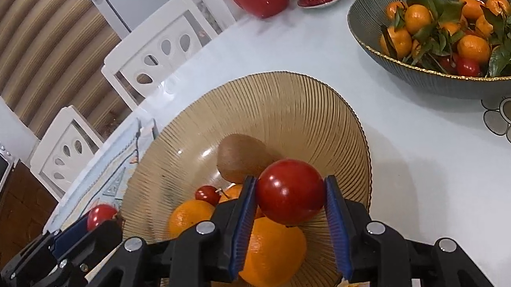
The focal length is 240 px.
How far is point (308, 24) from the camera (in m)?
0.459
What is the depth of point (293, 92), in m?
0.241
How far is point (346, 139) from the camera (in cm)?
18.2
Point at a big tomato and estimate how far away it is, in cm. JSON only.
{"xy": [290, 188], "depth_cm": 10.5}
